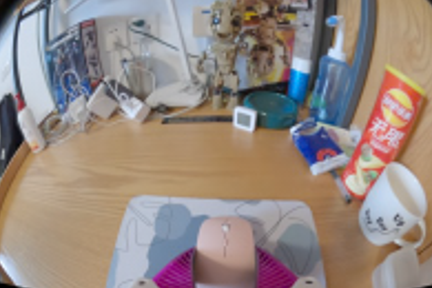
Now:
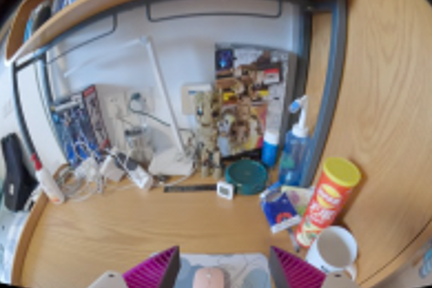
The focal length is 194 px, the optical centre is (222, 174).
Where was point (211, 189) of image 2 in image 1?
[225, 120]
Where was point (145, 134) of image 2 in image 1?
[145, 61]
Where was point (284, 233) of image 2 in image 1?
[328, 177]
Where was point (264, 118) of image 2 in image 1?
[292, 45]
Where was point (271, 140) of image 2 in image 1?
[301, 68]
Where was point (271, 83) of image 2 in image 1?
[299, 7]
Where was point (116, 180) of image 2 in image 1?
[105, 117]
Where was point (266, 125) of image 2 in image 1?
[294, 53]
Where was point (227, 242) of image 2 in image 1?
[249, 183]
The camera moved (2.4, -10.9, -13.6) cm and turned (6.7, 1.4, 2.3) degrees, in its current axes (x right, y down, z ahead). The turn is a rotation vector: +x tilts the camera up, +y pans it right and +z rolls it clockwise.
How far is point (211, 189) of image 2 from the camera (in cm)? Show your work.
In image 1: (225, 120)
Lens distortion: small
Corrected for the turn = (225, 120) rotated by (-6.7, -1.4, -2.3) degrees = (219, 144)
Disparity in y = 144 − 189 = -45 px
Pixels from centre = 144 − 174 = -30 px
Depth = (focal length × move down − pixels from centre × move ahead) / disparity = (194 × (-10.9) − (-30) × (-13.6)) / (-45) = (-2114.6 − 408) / (-45) = -2522.6 / (-45) = 56.1 cm
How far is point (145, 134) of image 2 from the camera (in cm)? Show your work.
In image 1: (145, 61)
Lens distortion: too large to triangulate
Depth ≈ 56.5 cm
